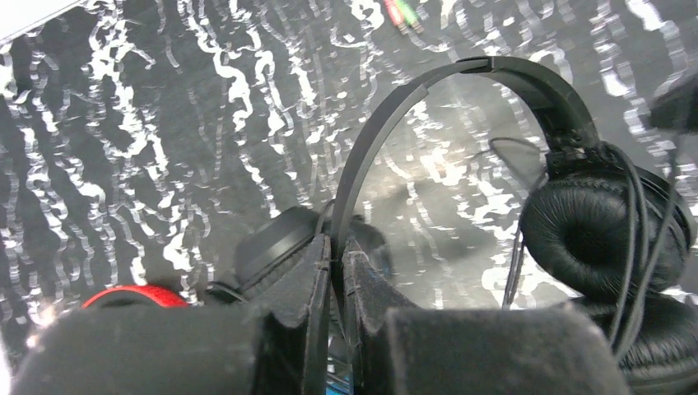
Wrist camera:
From where the picture was taken, the all-black headphones at pixel [475, 65] is about 13 centimetres away.
In this image, the depth of point [409, 232] is roughly 37 centimetres.
Relative to the camera, point [179, 108] sits at a depth of 42 centimetres.
distance from point [334, 162] to the all-black headphones at pixel [475, 65] is roughly 26 centimetres
Comparing point [628, 208] and point [472, 140], the smaller distance from the camera belongs to point [628, 208].
The estimated depth of point [334, 162] from the camera is 39 centimetres.
